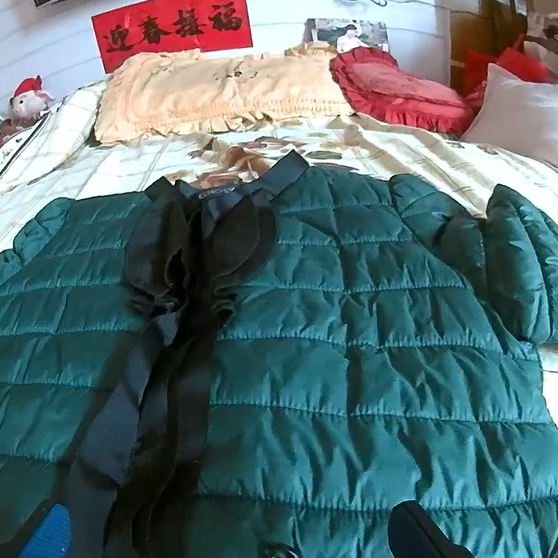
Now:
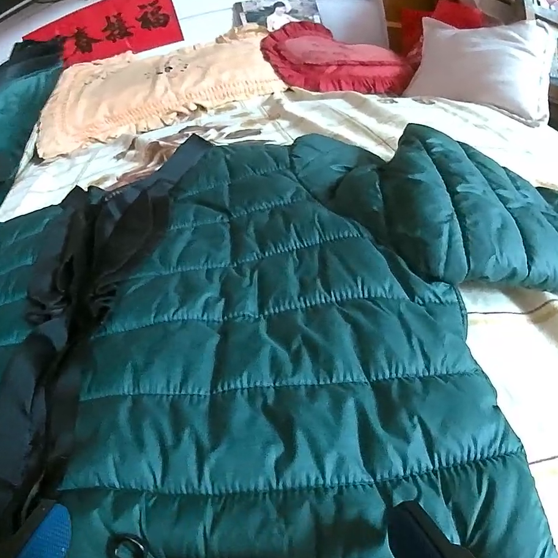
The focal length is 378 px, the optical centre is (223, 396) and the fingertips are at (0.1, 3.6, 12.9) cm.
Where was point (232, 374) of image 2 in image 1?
[369, 400]
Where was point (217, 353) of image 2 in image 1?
[349, 378]
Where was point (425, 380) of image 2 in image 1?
[520, 426]
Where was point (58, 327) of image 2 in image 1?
[170, 322]
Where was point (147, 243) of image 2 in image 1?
[258, 252]
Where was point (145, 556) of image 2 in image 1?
out of view
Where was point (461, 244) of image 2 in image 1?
[547, 312]
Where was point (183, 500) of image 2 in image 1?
[334, 514]
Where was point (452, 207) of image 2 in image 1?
[542, 277]
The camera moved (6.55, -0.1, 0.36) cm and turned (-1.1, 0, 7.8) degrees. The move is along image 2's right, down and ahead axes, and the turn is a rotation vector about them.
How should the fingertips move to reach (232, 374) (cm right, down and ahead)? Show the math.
Same point in image 1: (369, 400)
Lens distortion: small
Corrected for the turn = (369, 400) rotated by (1.1, 0, -7.8) degrees = (368, 373)
Disparity in x = 368 − 232 = 136 px
Pixels from centre = 368 − 223 = 145 px
Depth = (focal length × move right − pixels from centre × move ahead) ÷ disparity = (378 × 6.55 − 145 × 0.36) ÷ 136 = (2475.9 − 52.2) ÷ 136 = 2423.7 ÷ 136 = 17.8 cm
Right of the camera = (x − centre x) × depth ÷ focal length = (232 − 223) × 17.8 ÷ 378 = 0.4 cm
Down from the camera = (y − centre y) × depth ÷ focal length = (374 − 396) × 17.8 ÷ 378 = -1.0 cm
From the fingertips = (right, down, depth) − fingertips = (0.4, -1.0, 17.8) − (0.1, 3.6, 12.9) = (0.3, -4.6, 4.9) cm
Between the fingers? no
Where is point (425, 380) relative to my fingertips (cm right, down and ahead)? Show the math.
Same point in image 1: (520, 426)
Lens distortion: too large to triangulate
Depth ≈ 14.5 cm
Right of the camera ≈ 8.6 cm
Down from the camera ≈ -0.7 cm
From the fingertips = (right, down, depth) − fingertips = (8.6, -0.7, 14.5) − (0.1, 3.6, 12.9) = (8.5, -4.3, 1.6) cm
Between the fingers? no
